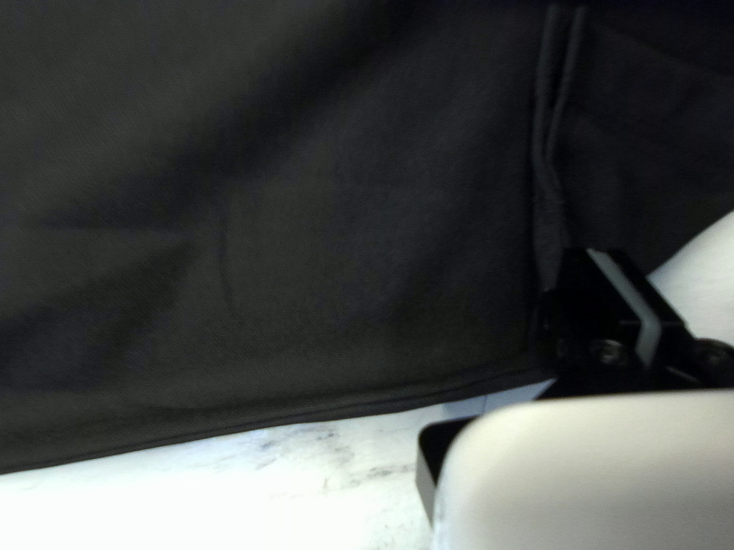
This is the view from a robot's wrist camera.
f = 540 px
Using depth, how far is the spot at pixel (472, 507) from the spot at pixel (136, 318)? About 12.2cm.
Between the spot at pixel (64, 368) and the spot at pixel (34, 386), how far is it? 1.0cm
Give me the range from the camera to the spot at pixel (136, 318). Roughly 15.8cm.
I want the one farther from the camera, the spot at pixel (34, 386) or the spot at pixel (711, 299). The spot at pixel (711, 299), I'd say.
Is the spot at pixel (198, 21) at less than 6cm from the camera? No.
